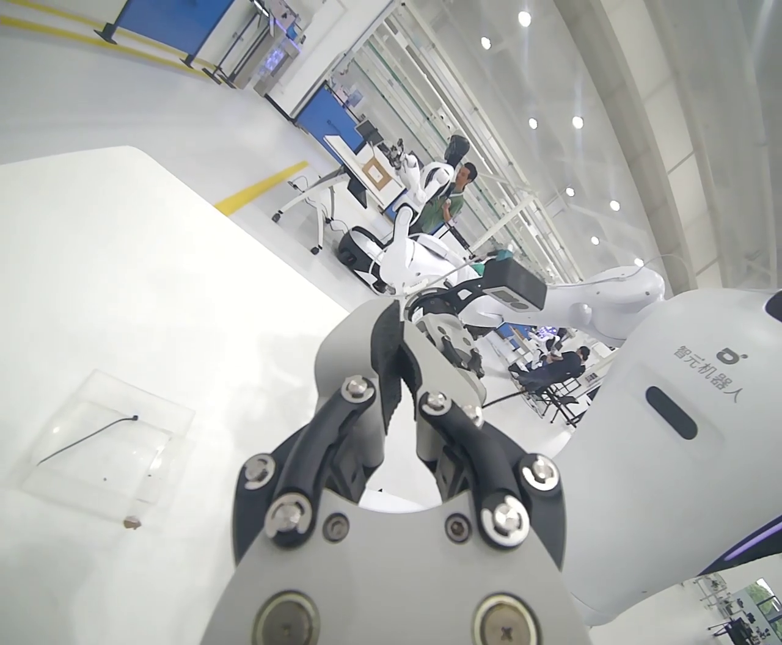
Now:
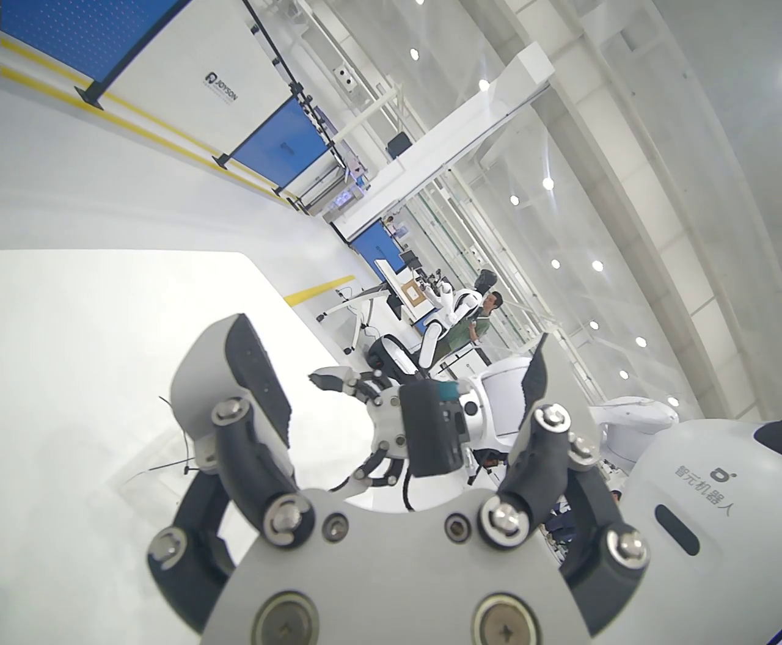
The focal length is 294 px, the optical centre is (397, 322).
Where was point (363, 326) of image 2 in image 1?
[327, 220]
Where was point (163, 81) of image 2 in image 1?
out of view
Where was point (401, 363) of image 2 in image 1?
[375, 256]
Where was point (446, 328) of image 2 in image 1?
[417, 212]
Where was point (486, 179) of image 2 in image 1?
[449, 16]
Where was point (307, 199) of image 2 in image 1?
[229, 66]
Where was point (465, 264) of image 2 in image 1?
[433, 132]
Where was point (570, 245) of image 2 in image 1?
[549, 98]
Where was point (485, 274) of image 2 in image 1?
[455, 141]
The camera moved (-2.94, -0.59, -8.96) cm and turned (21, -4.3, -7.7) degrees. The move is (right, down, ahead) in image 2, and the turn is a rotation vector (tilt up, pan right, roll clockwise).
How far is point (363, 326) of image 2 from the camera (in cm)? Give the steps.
Match in image 1: (327, 220)
Lens distortion: small
Without the rotation = (327, 220) rotated by (-21, 4.3, 7.7) degrees = (360, 326)
Shift in x = 360 − 363 = -3 px, too small to triangulate
Depth by eye ≈ 327.6 cm
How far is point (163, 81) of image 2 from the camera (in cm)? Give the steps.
Match in image 1: out of view, so can't triangulate
Depth by eye ≈ 189.0 cm
